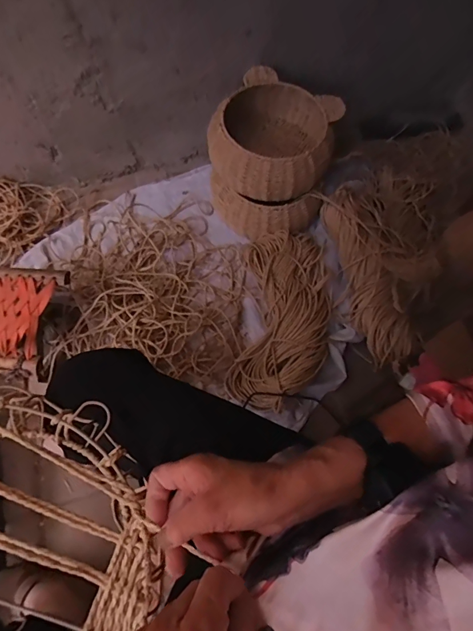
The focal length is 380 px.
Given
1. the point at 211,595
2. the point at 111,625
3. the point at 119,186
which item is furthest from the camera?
the point at 119,186

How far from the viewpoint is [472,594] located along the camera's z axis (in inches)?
7.31

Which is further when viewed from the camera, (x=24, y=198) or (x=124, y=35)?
(x=24, y=198)

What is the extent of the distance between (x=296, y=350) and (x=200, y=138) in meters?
0.74

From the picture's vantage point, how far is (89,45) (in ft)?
2.76

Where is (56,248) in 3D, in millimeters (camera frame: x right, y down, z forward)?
(-493, -184, 1034)

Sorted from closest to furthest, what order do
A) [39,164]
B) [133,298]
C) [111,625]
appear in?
[111,625], [133,298], [39,164]

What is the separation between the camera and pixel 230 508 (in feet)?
0.91

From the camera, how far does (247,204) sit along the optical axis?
39.61 inches

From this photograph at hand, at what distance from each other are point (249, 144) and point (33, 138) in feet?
1.92

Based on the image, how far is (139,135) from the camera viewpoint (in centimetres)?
109.6

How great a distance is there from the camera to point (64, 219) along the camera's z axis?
3.598 feet

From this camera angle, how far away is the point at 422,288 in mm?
854

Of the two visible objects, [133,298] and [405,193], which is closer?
[133,298]

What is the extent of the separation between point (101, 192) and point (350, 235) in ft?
2.52

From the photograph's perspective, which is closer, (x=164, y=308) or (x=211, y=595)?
(x=211, y=595)

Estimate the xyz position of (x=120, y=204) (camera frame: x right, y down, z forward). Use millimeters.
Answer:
(-344, -327, 1118)

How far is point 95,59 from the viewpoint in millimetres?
870

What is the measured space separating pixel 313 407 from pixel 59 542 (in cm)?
58.4

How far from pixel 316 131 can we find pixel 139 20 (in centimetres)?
52.1

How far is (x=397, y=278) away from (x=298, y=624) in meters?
0.79

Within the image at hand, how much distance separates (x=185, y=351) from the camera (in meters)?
0.91

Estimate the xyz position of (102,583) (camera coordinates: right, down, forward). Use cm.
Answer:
(-10.6, 21.2, 29.9)
